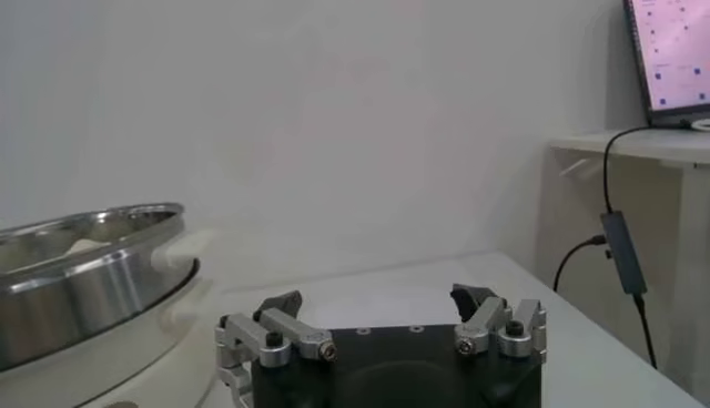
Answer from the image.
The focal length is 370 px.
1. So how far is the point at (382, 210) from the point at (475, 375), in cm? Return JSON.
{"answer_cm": 60.4}
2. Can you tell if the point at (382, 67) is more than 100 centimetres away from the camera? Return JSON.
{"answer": false}
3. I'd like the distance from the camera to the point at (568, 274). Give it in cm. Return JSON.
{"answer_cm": 77.9}
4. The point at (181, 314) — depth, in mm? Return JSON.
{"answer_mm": 379}
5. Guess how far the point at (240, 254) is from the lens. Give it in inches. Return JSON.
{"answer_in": 28.7}
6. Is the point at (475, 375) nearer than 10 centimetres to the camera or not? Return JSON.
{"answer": false}
